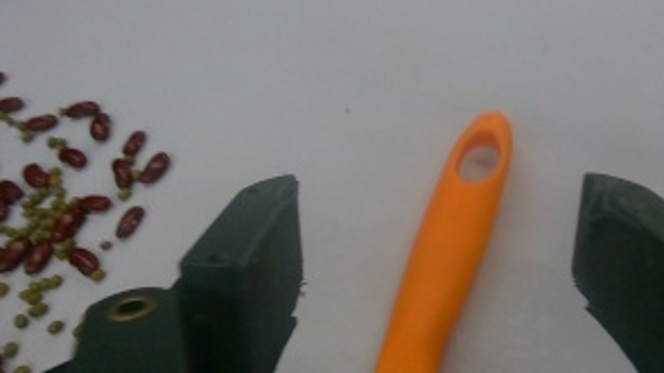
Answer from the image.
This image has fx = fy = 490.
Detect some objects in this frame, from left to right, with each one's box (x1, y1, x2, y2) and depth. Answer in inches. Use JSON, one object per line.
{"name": "dark red bean", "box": [23, 163, 50, 188], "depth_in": 8.6}
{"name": "dark red bean", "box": [25, 242, 54, 276], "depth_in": 7.8}
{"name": "dark red bean", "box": [25, 115, 59, 133], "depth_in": 9.2}
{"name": "dark red bean", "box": [59, 147, 88, 170], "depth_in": 8.7}
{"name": "dark red bean", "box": [63, 102, 99, 120], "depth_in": 9.3}
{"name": "dark red bean", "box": [68, 246, 102, 276], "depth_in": 7.6}
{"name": "dark red bean", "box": [90, 113, 111, 142], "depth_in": 9.0}
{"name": "dark red bean", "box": [115, 206, 145, 240], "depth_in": 7.9}
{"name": "dark red bean", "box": [122, 131, 147, 156], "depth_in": 8.7}
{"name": "dark red bean", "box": [138, 151, 169, 183], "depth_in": 8.4}

